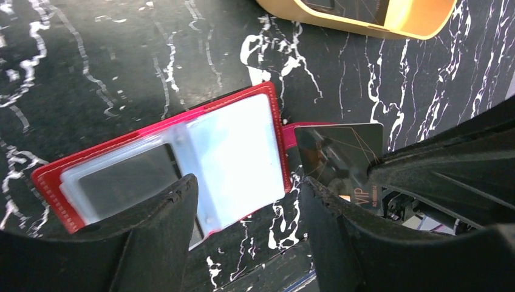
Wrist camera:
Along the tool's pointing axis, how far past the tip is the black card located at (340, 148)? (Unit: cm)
2.9cm
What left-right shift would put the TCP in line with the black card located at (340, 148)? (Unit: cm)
right 6.0cm
